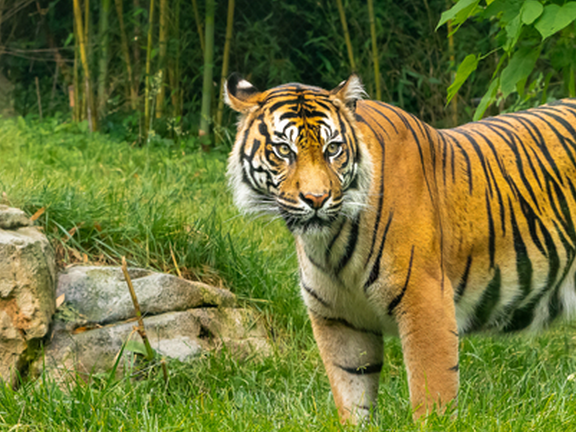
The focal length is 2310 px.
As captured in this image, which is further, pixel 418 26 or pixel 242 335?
pixel 418 26

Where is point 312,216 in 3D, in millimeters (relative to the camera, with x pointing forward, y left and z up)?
(6711, -71, 0)

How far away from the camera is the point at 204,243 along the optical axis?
34.5 ft

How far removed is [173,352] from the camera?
9.14m

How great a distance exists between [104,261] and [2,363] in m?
1.49

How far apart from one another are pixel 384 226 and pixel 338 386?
25.5 inches

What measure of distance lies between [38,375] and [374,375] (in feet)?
6.21

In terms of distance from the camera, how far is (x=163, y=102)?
62.4 feet

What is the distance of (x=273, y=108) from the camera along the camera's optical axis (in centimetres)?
706

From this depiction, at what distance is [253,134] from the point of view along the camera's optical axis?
7.11 metres

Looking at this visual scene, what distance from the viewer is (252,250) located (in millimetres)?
10635

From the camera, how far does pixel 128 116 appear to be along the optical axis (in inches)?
779

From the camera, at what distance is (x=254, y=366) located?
357 inches

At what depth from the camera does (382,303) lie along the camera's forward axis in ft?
23.2

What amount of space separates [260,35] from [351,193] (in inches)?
558

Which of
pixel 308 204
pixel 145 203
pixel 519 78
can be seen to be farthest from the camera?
pixel 145 203

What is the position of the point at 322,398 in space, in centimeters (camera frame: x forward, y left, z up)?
(807, -12, -64)

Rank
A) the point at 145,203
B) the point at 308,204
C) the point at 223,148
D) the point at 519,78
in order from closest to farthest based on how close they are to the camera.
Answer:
the point at 308,204, the point at 519,78, the point at 145,203, the point at 223,148

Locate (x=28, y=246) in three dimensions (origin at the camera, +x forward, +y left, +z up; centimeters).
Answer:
(910, 102, -12)

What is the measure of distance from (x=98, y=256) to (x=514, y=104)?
12.2 feet

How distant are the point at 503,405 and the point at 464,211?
879 millimetres

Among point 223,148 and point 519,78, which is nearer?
point 519,78

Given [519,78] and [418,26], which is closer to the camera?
[519,78]
